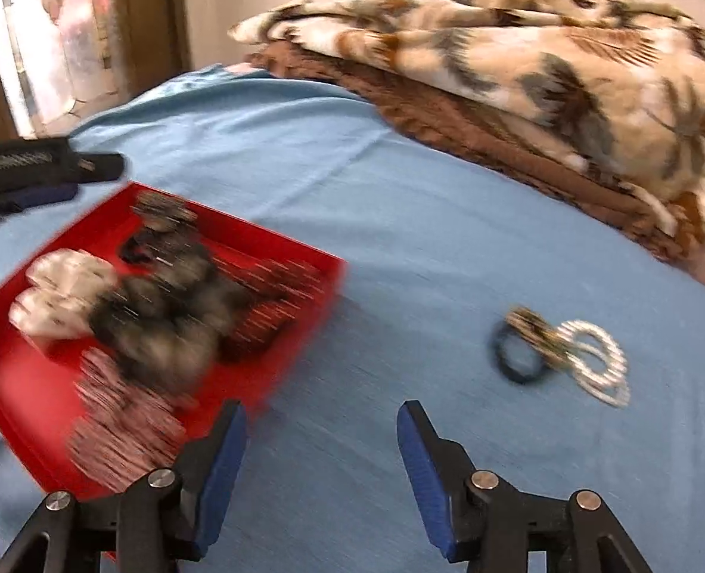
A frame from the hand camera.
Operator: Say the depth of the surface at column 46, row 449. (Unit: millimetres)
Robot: 150 mm
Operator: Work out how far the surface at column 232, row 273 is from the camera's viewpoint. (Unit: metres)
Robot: 0.239 m
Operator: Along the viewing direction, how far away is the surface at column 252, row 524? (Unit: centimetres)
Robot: 15.7 cm
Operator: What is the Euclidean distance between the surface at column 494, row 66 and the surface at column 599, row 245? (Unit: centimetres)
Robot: 25.9 cm
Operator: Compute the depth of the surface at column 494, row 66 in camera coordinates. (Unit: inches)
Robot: 15.1 in
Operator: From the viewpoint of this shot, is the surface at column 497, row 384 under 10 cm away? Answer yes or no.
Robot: No
